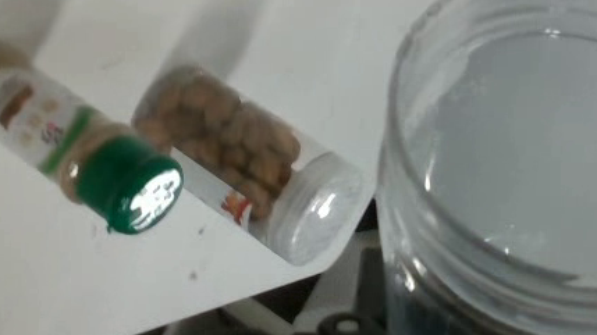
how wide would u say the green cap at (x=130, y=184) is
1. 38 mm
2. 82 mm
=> 1.
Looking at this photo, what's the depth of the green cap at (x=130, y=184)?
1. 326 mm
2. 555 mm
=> 1.
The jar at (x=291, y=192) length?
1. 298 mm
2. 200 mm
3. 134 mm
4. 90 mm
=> 3.
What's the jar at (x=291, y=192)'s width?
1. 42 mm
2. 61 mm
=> 2.
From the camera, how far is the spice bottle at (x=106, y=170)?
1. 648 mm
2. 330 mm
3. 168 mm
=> 2.
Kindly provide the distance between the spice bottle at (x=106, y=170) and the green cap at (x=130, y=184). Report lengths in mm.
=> 12 mm
